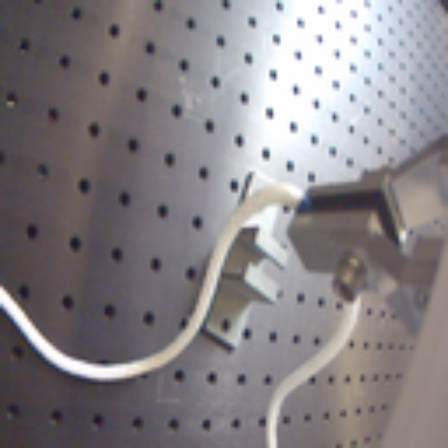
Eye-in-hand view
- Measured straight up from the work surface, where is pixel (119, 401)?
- 0.0 in
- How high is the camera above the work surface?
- 7.9 in
